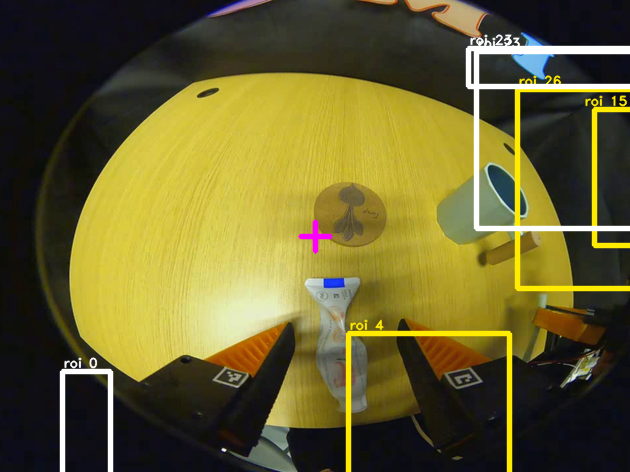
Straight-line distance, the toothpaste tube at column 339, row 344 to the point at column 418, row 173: twenty-seven centimetres.
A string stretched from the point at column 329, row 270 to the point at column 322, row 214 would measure seven centimetres.
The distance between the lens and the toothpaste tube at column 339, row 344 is fifteen centimetres.
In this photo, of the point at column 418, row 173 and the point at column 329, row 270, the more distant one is the point at column 418, row 173.
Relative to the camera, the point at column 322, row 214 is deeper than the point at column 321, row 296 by six centimetres.
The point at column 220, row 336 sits seventeen centimetres from the camera.
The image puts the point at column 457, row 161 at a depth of thirty centimetres.
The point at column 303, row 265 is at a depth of twenty centimetres.
